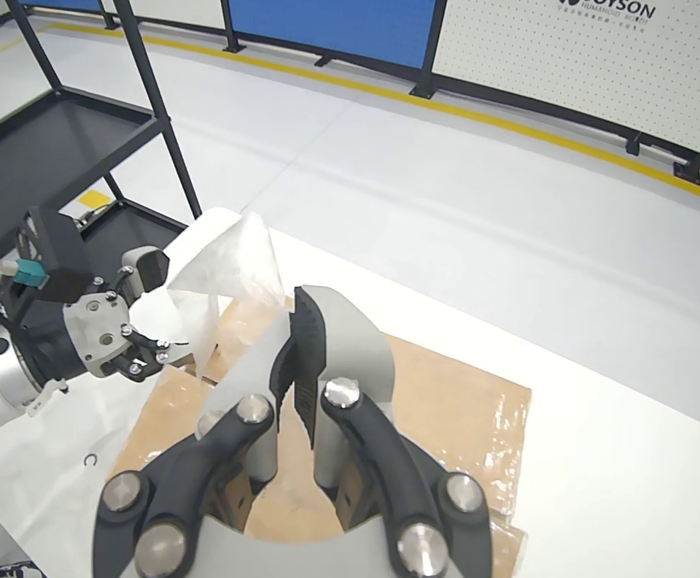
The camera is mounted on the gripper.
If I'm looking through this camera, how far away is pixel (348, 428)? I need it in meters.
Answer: approx. 0.078 m
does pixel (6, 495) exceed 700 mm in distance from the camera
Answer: no
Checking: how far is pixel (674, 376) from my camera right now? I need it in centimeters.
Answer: approx. 123.5 cm
